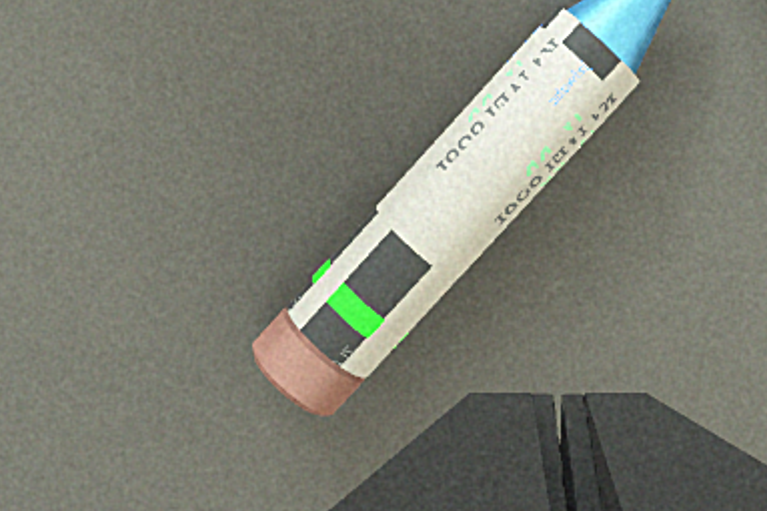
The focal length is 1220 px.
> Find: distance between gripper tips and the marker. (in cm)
roughly 7.7 centimeters
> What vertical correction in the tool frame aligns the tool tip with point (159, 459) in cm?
5.1 centimeters down
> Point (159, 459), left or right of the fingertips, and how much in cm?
5.9 centimeters left
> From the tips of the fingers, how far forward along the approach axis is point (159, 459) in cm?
roughly 8.1 centimeters
